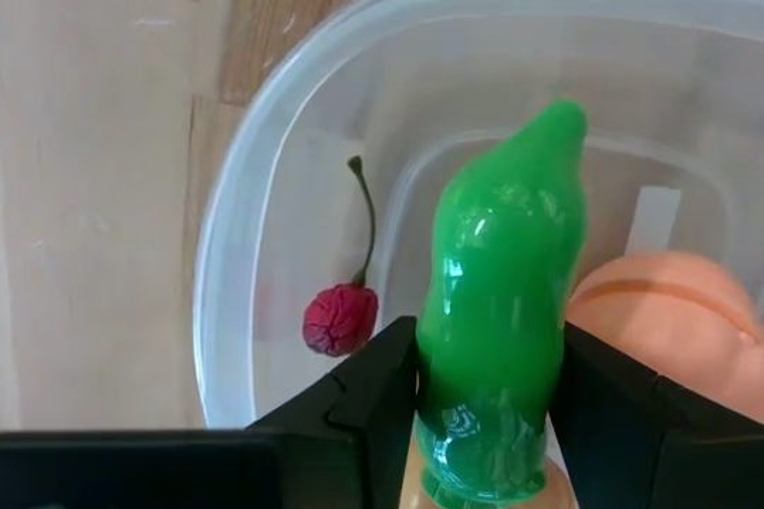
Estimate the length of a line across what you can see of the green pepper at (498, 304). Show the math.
Physical size: about 2.5 cm
Opposite edges: (427, 293), (565, 315)
Size in the image = sqrt((565 - 427)^2 + (315 - 293)^2) = 140 px
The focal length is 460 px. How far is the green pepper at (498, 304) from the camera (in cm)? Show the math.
Depth = focal length * physical size / size in the image = 460 * 2.5 / 140 = 8.2 cm
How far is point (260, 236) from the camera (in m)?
0.126
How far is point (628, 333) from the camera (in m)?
0.101
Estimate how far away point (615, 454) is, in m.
0.071
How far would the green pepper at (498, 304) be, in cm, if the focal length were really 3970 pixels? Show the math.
Depth = focal length * physical size / size in the image = 3970 * 2.5 / 140 = 70.9 cm
